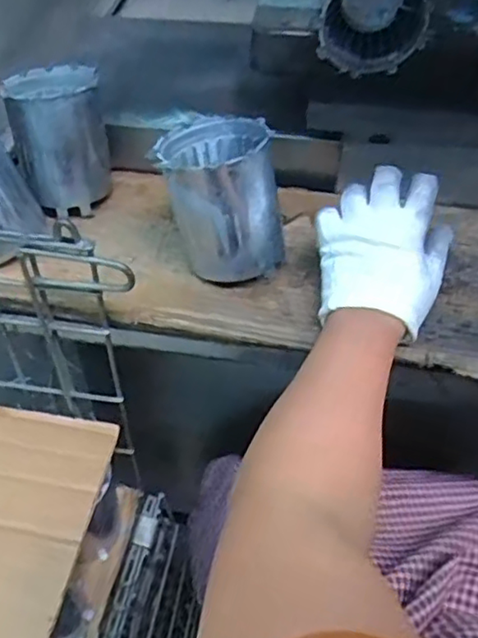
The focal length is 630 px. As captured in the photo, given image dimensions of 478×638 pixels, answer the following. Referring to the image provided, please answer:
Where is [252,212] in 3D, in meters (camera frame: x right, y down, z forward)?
(0.011, -0.087, 0.511)

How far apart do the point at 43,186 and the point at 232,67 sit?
270 mm

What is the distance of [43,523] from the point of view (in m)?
0.566

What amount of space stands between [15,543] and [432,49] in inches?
22.32

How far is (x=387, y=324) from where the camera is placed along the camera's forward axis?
0.477m

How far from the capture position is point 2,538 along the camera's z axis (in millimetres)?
555

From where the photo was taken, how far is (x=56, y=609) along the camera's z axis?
1.729ft

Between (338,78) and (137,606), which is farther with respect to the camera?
(137,606)

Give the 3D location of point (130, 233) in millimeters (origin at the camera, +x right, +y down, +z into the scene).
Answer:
(-103, -82, 594)

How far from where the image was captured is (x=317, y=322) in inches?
20.19

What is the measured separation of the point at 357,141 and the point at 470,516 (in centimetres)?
36.0

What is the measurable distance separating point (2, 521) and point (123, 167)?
36.7cm

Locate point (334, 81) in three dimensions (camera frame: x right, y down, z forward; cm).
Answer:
(9.0, -22.4, 58.9)

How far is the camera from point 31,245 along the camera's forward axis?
468 millimetres

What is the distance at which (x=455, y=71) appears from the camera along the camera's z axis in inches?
22.22

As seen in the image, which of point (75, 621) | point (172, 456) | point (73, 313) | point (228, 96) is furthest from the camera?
point (172, 456)

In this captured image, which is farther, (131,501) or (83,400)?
(131,501)

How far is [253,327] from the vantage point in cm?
52.4

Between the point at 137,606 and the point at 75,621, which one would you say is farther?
the point at 137,606

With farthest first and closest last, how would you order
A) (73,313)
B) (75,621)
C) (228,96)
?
(228,96) > (75,621) > (73,313)

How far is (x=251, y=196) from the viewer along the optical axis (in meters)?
0.502

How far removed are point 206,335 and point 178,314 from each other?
2.9 cm

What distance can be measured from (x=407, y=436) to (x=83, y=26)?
0.694 metres
